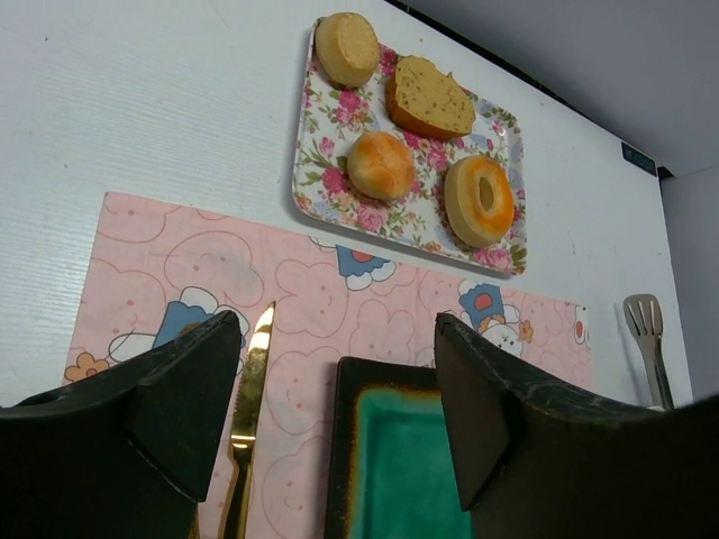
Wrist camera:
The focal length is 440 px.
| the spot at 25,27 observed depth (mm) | 306 |
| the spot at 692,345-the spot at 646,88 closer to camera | spot at 646,88 |
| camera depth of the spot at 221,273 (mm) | 341 |
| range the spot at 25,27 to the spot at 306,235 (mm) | 248 |
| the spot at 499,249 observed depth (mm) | 510 |
